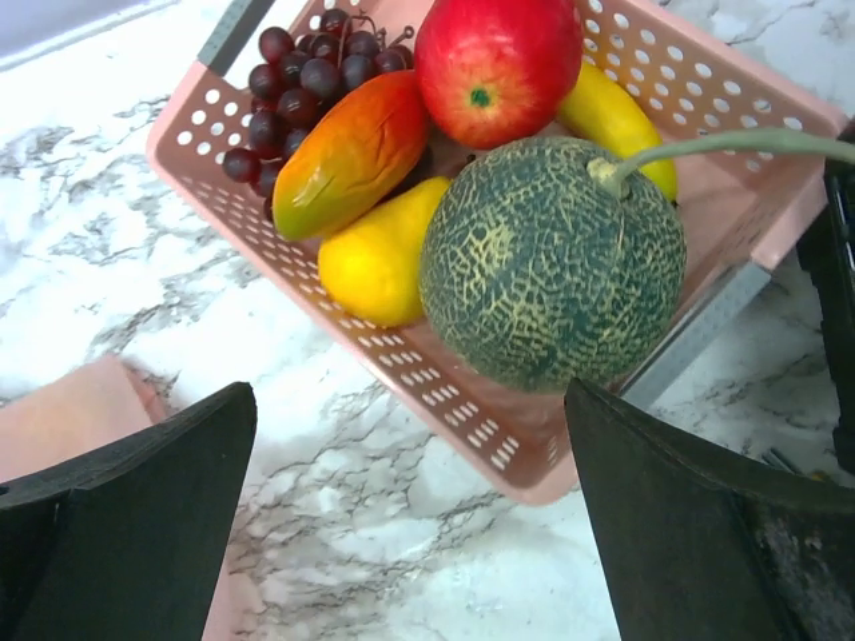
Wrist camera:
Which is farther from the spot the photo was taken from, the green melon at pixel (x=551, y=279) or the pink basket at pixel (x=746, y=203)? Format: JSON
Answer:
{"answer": "pink basket"}
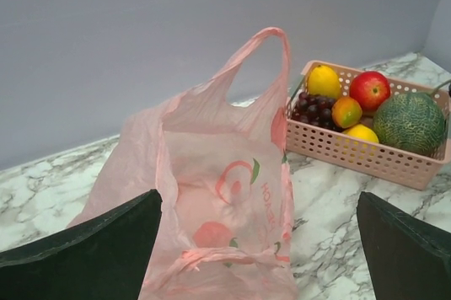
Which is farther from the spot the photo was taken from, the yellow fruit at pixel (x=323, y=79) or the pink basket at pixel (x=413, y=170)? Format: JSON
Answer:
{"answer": "yellow fruit"}
